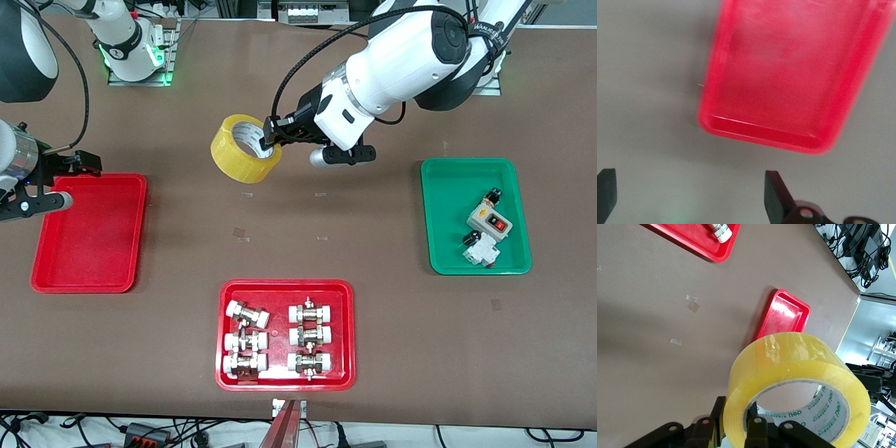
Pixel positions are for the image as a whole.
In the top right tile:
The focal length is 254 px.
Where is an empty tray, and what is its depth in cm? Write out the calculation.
Position in the image: (799, 50)
Opposite edges: (715, 34), (870, 66)
Apparent size = √((870 - 715)² + (66 - 34)²) = 158 px
Real size ≈ 26.7 cm
Depth = focal length × real size / apparent size = 254 × 26.7 / 158 = 42.9 cm
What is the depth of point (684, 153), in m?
0.544
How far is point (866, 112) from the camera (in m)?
0.482
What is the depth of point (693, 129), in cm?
52.0
